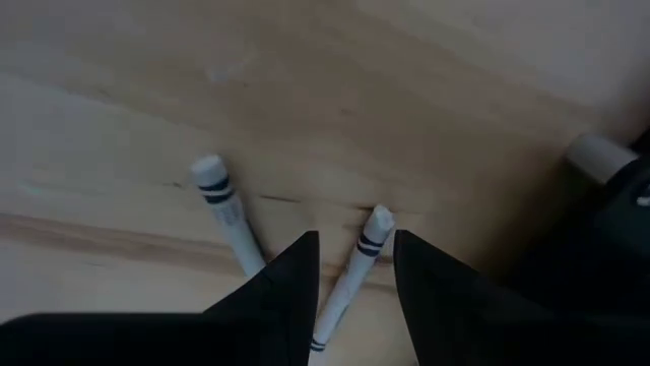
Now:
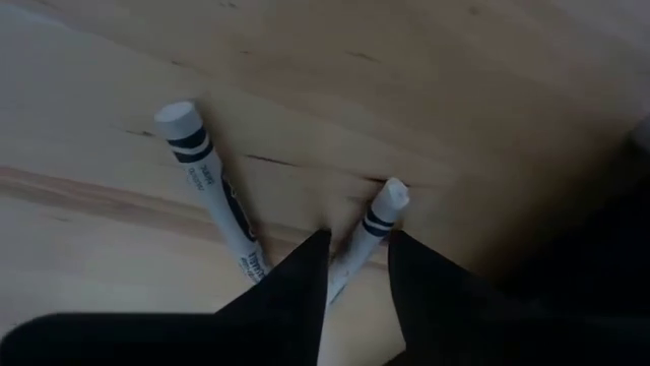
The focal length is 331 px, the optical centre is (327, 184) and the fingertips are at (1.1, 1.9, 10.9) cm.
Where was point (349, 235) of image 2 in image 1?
[347, 259]
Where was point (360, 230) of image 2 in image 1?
[355, 252]
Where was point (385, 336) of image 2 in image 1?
[393, 354]
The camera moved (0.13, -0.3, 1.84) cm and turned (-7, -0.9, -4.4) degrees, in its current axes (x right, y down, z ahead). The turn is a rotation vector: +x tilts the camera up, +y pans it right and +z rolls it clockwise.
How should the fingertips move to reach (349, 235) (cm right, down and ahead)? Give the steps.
In image 1: (347, 259)
Lens distortion: small
Corrected for the turn = (347, 259) rotated by (7, 0.9, 4.4) degrees = (348, 219)
Disparity in y = 219 - 235 = -16 px
Pixels from centre = 219 - 184 = 35 px
Depth = (focal length · move down - pixels from centre · move ahead) / disparity = (331 · (-0.3) - 35 · 1.84) / (-16) = (-99.3 - 64.4) / (-16) = -163.7 / (-16) = 10.2 cm
Right of the camera = (x - centre x) · depth / focal length = (349 - 327) · 10.2 / 331 = 0.7 cm
Down from the camera = (y - centre y) · depth / focal length = (235 - 184) · 10.2 / 331 = 1.6 cm
From the fingertips = (right, down, depth) - fingertips = (0.7, 1.6, 10.2) - (1.1, 1.9, 10.9) = (-0.4, -0.3, -0.7) cm
Would closing now pinch that exact spot? yes
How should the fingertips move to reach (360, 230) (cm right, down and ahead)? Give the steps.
In image 1: (355, 252)
Lens distortion: small
Corrected for the turn = (355, 252) rotated by (7, 0.9, 4.4) degrees = (356, 213)
Disparity in y = 213 - 230 = -17 px
Pixels from centre = 213 - 184 = 29 px
Depth = (focal length · move down - pixels from centre · move ahead) / disparity = (331 · (-0.3) - 29 · 1.84) / (-17) = (-99.3 - 53.36) / (-17) = -152.66 / (-17) = 9.0 cm
Right of the camera = (x - centre x) · depth / focal length = (360 - 327) · 9.0 / 331 = 0.9 cm
Down from the camera = (y - centre y) · depth / focal length = (230 - 184) · 9.0 / 331 = 1.3 cm
From the fingertips = (right, down, depth) - fingertips = (0.9, 1.3, 9.0) - (1.1, 1.9, 10.9) = (-0.2, -0.6, -1.9) cm
Would closing now pinch that exact spot? maybe
